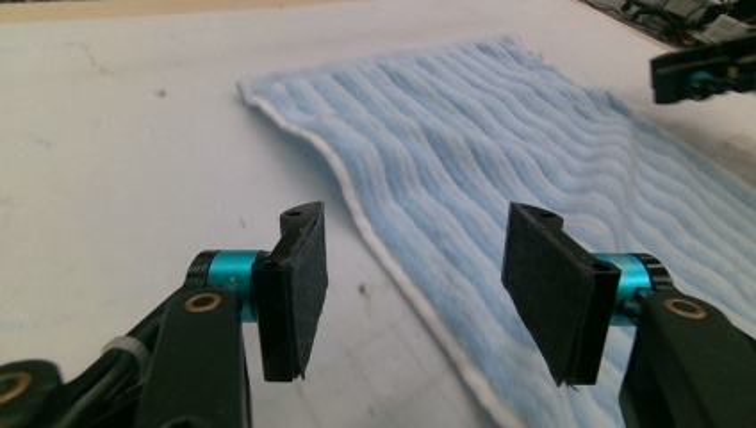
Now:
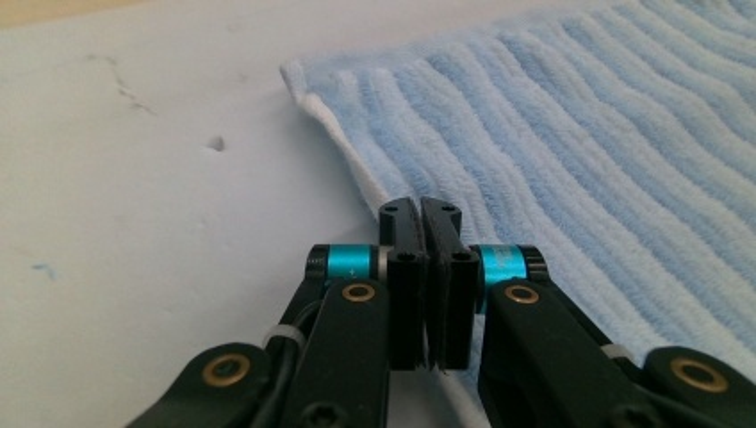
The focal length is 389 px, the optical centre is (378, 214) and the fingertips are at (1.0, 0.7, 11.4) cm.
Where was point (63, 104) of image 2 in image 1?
[49, 66]
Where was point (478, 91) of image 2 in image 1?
[365, 92]
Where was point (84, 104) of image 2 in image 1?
[65, 68]
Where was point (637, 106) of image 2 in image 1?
[459, 98]
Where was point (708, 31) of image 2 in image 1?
[500, 68]
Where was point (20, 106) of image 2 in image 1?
[16, 65]
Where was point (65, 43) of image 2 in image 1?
[49, 34]
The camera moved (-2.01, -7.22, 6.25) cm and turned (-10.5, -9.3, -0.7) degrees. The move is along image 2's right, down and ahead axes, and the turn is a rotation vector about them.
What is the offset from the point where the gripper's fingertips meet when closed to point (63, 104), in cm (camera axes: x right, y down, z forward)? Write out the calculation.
In image 1: (49, 66)
Lens distortion: small
With the camera's turn undone = (49, 66) rotated by (10.5, 9.3, 0.7) degrees = (125, -3)
Parallax in y = -3 − 104 = -107 px
Pixels from centre = -3 − 214 = -217 px
Depth = (focal length × move down − pixels from centre × move ahead) / parallax = (389 × (-7.22) − (-217) × 6.25) / (-107) = (-2808.58 − (-1356.25)) / (-107) = -1452.33 / (-107) = 13.6 cm
Right of the camera ≈ -11.2 cm
Down from the camera ≈ -3.9 cm
From the fingertips = (right, down, depth) − fingertips = (-11.2, -3.9, 13.6) − (1.0, 0.7, 11.4) = (-12.2, -4.6, 2.2) cm
Between the fingers? no
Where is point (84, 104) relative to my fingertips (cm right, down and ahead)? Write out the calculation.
In image 1: (65, 68)
Lens distortion: small
With the camera's turn undone = (65, 68) rotated by (10.5, 9.3, 0.7) degrees = (139, -2)
Parallax in y = -2 − 104 = -106 px
Pixels from centre = -2 − 214 = -216 px
Depth = (focal length × move down − pixels from centre × move ahead) / parallax = (389 × (-7.22) − (-216) × 6.25) / (-106) = (-2808.58 − (-1350)) / (-106) = -1458.58 / (-106) = 13.8 cm
Right of the camera ≈ -10.6 cm
Down from the camera ≈ -4.0 cm
From the fingertips = (right, down, depth) − fingertips = (-10.6, -4.0, 13.8) − (1.0, 0.7, 11.4) = (-11.6, -4.7, 2.4) cm
Between the fingers? no
